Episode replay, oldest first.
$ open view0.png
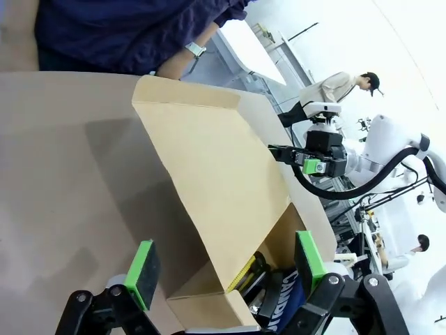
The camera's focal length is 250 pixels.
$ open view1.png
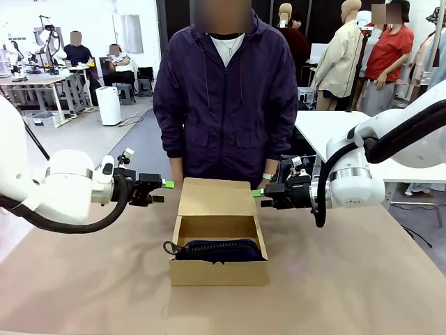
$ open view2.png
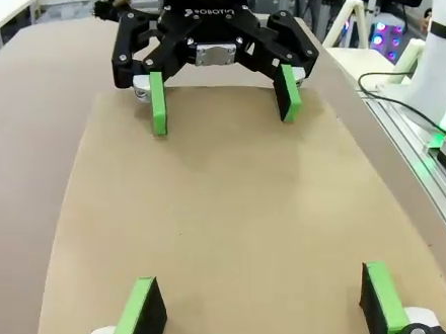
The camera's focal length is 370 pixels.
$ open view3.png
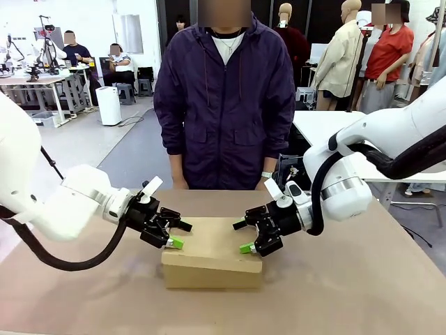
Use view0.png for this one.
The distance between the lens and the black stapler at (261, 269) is 14 inches.
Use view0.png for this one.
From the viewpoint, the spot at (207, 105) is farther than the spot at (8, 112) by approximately 6 inches.
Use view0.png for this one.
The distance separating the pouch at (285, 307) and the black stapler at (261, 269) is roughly 3 inches.
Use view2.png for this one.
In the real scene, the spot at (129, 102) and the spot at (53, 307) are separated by 7 inches, point to point.
